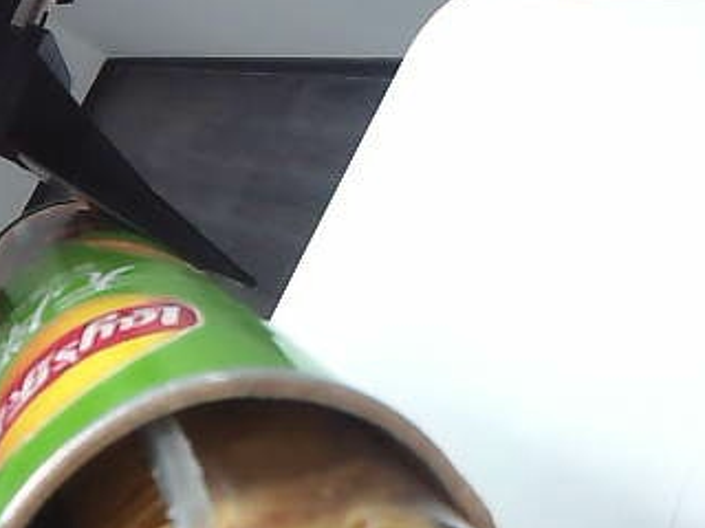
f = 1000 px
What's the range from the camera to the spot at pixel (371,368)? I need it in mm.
About 555 millimetres from the camera.

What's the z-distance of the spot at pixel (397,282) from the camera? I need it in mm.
I'd estimate 573 millimetres.

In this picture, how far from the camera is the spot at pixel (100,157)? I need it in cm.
22.8 centimetres.

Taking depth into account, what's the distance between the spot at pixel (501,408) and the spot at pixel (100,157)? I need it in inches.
Estimated: 11.4 inches.

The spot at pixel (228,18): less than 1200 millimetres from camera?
No.

